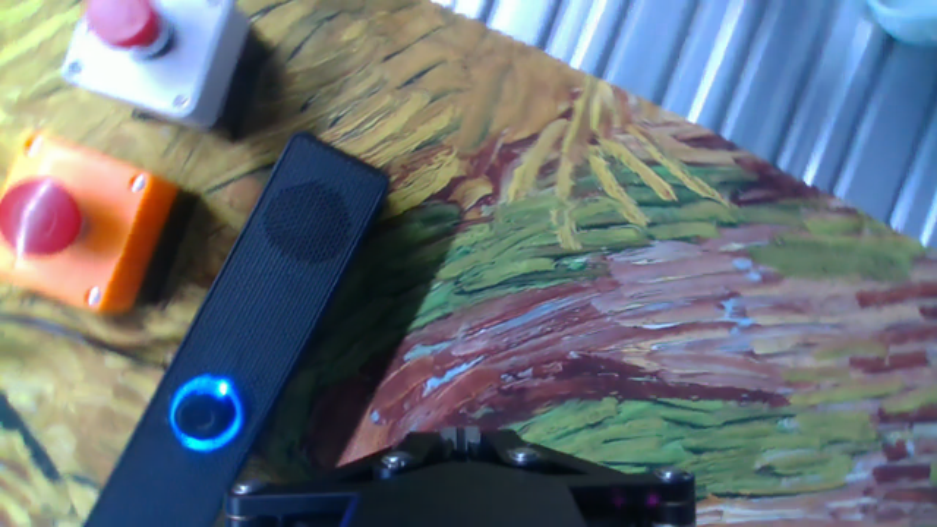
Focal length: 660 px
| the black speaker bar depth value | 34.6 centimeters |
